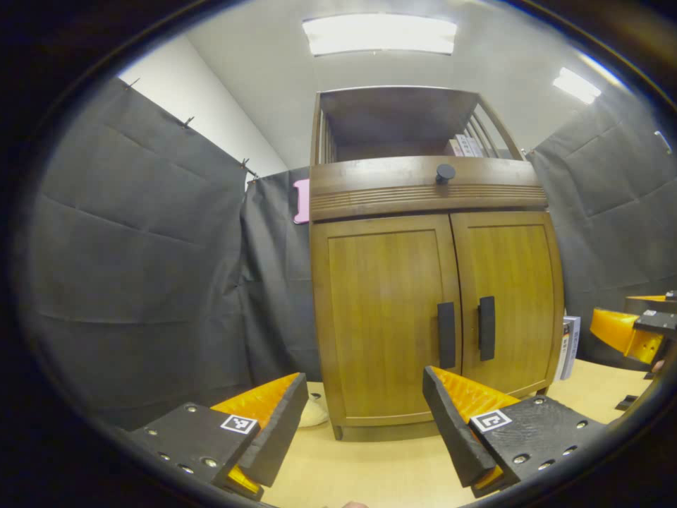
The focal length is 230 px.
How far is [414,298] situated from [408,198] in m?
0.23

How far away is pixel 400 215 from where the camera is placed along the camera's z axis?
17.67 inches

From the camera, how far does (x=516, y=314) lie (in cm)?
34.8

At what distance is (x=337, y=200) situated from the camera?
0.47 metres

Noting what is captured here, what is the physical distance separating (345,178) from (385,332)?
377mm

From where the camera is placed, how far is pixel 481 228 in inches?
15.49

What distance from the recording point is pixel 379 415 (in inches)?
14.63

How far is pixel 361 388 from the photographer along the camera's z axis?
39.0cm

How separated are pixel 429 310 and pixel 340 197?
322mm

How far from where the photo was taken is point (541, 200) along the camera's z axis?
1.144 ft

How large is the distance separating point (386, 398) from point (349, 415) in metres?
0.10

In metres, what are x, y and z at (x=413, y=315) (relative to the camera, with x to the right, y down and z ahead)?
(0.143, 0.133, 0.402)

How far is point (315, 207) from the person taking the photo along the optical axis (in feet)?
1.55

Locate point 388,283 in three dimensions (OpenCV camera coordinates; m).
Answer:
(0.096, 0.065, 0.419)

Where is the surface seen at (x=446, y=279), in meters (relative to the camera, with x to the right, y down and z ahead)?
(0.208, 0.056, 0.399)

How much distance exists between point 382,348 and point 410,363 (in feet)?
0.22

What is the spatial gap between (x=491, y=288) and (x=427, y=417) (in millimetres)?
358

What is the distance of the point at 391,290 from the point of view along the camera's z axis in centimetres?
41.7
